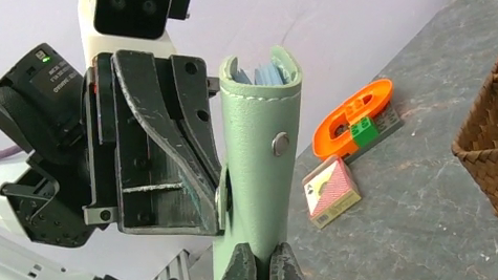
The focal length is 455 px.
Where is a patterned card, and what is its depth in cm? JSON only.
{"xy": [332, 191], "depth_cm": 56.9}
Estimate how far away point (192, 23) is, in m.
0.743
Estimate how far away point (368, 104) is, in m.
0.645
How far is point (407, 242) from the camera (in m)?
0.438
